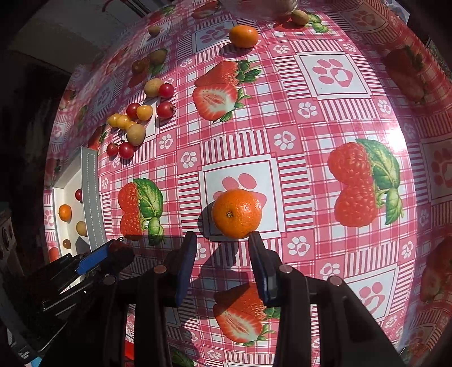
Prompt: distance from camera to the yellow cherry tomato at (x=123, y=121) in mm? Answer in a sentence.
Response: The yellow cherry tomato at (x=123, y=121) lies at roughly 201 millimetres from the camera.

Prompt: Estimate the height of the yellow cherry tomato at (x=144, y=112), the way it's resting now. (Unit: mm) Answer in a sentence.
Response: The yellow cherry tomato at (x=144, y=112) rises 19 millimetres from the table.

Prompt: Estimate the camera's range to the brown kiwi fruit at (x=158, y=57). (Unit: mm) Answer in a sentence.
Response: From the viewpoint of this photo, the brown kiwi fruit at (x=158, y=57) is 193 millimetres away.

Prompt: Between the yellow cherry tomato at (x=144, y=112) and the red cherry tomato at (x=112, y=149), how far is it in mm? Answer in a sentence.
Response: Measured in 3D, the distance from the red cherry tomato at (x=112, y=149) to the yellow cherry tomato at (x=144, y=112) is 75 millimetres.

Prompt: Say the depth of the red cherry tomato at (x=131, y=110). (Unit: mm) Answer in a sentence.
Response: From the lens, the red cherry tomato at (x=131, y=110) is about 195 millimetres away.

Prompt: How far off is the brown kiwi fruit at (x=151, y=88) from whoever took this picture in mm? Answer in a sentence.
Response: The z-distance from the camera to the brown kiwi fruit at (x=151, y=88) is 181 millimetres.

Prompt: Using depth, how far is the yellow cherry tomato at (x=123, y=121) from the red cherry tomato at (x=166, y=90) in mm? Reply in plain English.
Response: Straight-line distance, the yellow cherry tomato at (x=123, y=121) to the red cherry tomato at (x=166, y=90): 78 millimetres.

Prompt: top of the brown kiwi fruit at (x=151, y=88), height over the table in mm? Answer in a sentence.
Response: Measured up from the table, the highest point of the brown kiwi fruit at (x=151, y=88) is at 24 millimetres.

